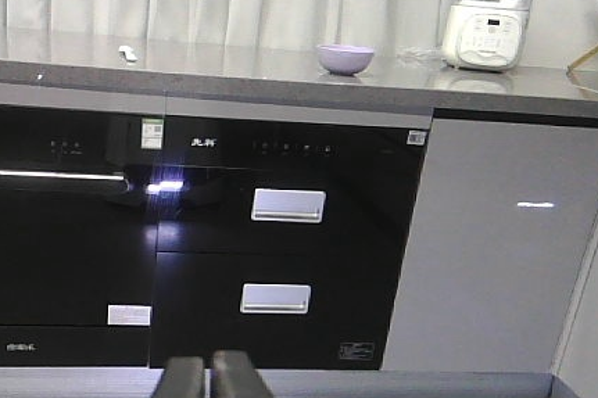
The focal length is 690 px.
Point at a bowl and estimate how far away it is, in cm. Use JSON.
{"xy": [343, 58], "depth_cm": 150.6}
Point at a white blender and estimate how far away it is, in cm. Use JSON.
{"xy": [490, 10], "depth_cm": 178.5}
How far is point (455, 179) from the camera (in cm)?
155.1
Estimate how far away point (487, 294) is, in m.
1.682
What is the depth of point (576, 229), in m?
1.639
